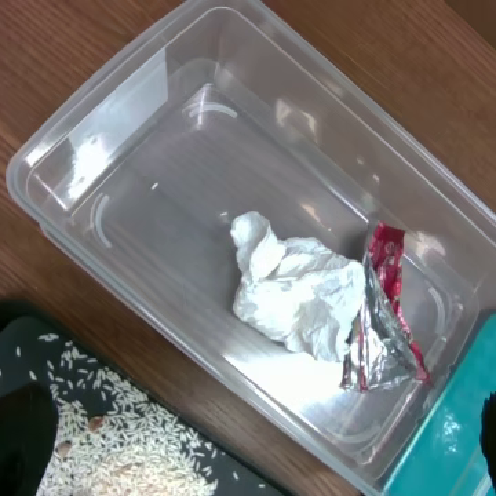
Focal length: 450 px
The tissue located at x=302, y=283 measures 89 millimeters across.
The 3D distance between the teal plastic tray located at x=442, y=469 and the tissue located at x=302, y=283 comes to 198 millimeters.
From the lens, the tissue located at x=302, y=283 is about 315 millimeters away.
